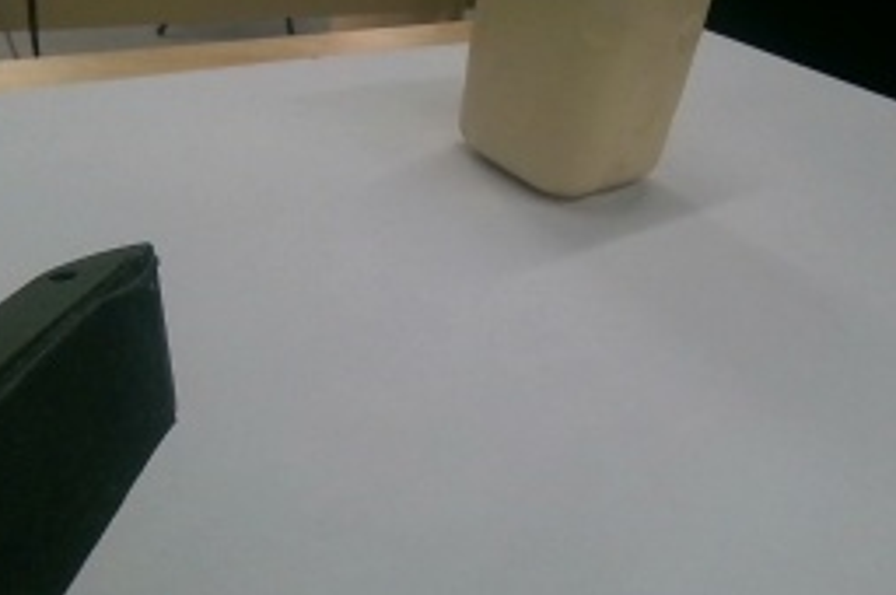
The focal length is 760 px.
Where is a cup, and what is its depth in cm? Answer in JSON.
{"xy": [589, 50], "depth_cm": 31.0}
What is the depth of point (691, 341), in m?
0.277
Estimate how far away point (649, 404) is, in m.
0.245
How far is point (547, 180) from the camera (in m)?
0.345
